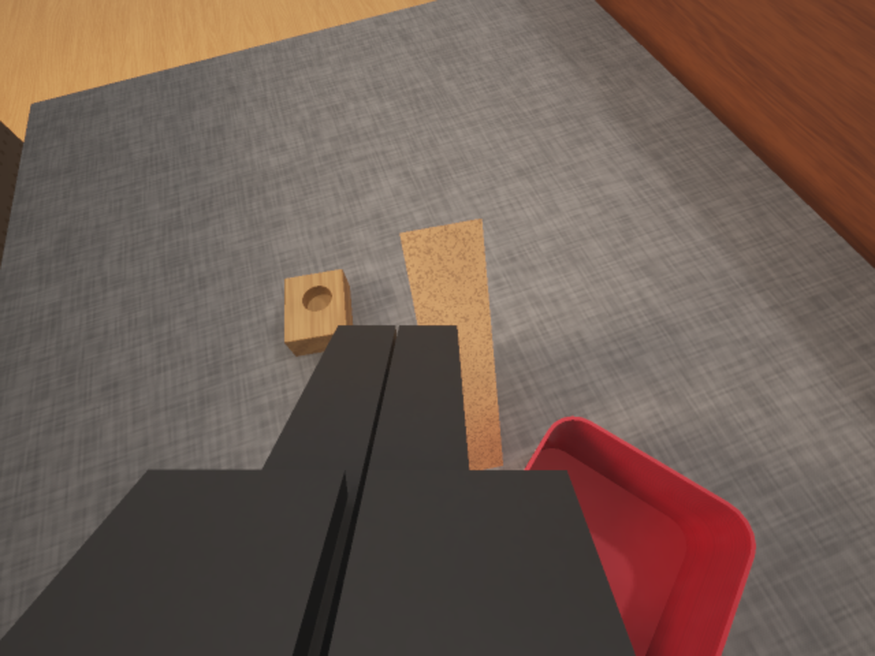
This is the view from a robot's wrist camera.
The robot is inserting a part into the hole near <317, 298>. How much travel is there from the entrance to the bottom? 1.6 centimetres
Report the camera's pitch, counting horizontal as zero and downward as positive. 62°
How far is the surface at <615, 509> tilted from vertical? 90°
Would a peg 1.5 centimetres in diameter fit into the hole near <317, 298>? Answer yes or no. Yes
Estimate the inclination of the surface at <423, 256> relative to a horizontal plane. 61°
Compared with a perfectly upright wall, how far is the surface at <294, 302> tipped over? 89°
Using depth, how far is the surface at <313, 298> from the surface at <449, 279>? 22.0 centimetres
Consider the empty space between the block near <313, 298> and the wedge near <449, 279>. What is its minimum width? 7.6 centimetres
